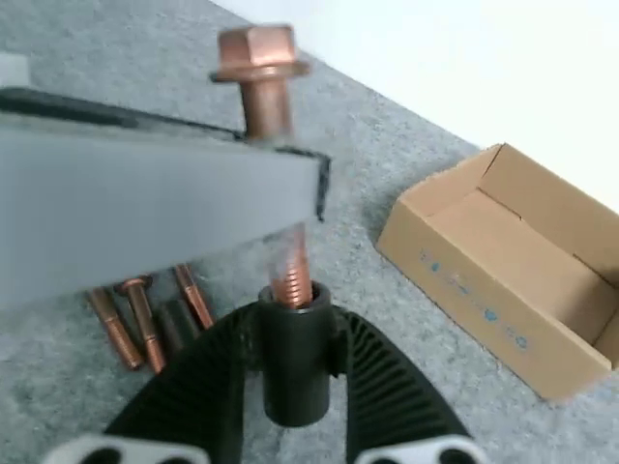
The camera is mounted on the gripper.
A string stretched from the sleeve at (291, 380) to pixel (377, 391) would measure 3.0 centimeters.
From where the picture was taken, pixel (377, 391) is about 9.2 centimeters away.
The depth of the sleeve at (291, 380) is 11.4 centimeters.
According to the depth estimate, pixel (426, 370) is 25.7 centimeters from the camera.
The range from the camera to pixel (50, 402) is 20.2 centimeters.
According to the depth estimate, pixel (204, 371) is 9.4 centimeters from the camera.
